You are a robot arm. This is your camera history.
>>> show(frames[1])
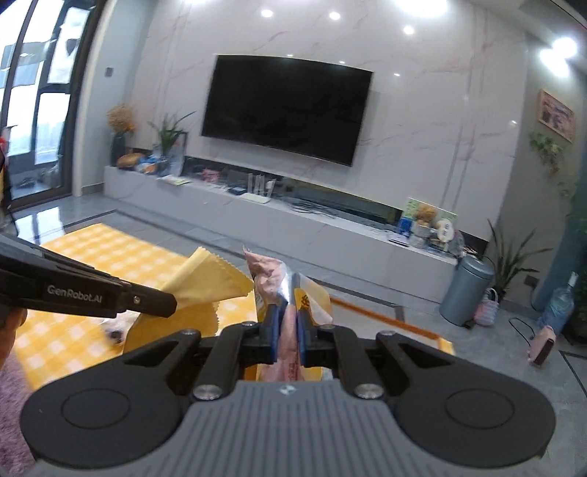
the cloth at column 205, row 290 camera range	0.6ft
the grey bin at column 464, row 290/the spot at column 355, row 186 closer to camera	the grey bin at column 464, row 290
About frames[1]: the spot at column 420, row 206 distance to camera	5.6ft
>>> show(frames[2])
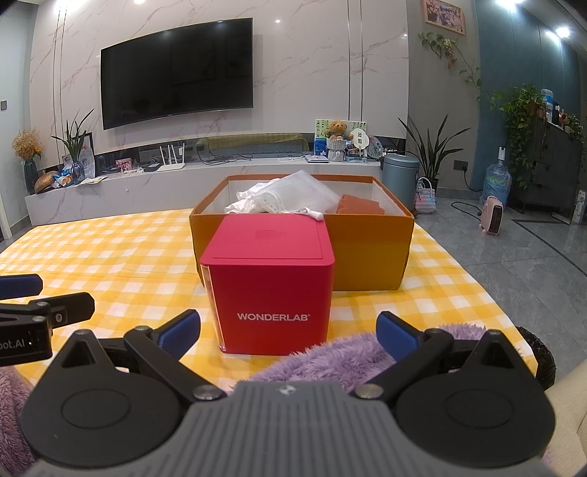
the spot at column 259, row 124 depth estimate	6.0ft
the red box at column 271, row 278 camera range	0.7ft
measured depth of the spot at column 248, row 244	0.8ft
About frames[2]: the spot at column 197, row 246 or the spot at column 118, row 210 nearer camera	the spot at column 197, row 246
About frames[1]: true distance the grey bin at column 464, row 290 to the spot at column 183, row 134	7.9ft
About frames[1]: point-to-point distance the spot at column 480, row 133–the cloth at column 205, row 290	6.7ft
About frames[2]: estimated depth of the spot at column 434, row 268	1.4ft
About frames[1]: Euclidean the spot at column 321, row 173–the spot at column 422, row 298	3.7ft
